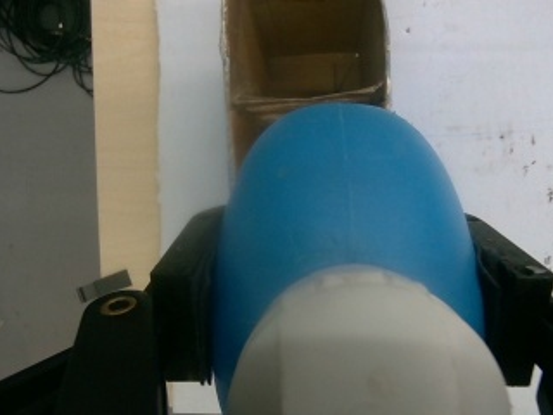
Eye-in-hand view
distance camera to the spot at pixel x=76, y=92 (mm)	1158
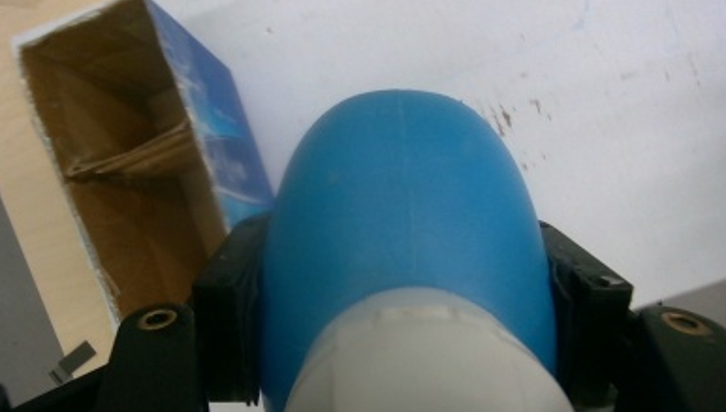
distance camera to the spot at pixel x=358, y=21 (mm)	430
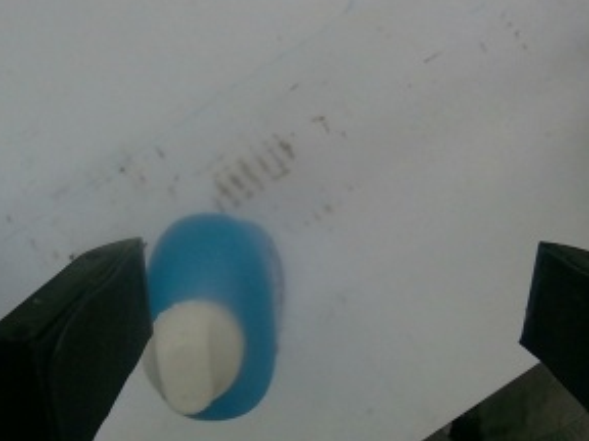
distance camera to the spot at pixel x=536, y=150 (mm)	340
